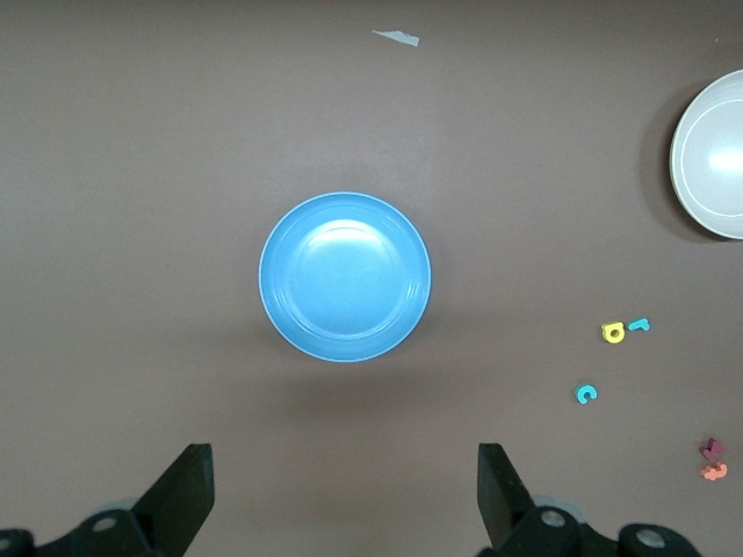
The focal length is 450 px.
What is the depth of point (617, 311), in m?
0.562
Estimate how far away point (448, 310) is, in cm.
55.2
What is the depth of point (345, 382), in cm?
55.6
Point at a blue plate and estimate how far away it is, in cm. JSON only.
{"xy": [344, 276], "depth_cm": 53.7}
